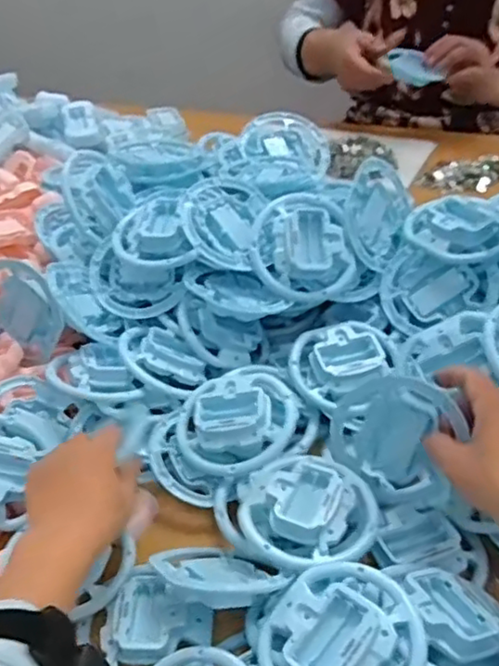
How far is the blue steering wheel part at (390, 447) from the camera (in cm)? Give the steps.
Edge pixels: (328, 438), (468, 438)
Physical span: about 11.2 cm
Span in pixels = 468 - 328 = 140 px
Focal length: about 630 px
Distance = focal length * physical span / span in pixels = 630 * 11.2 / 140 = 50.4 cm
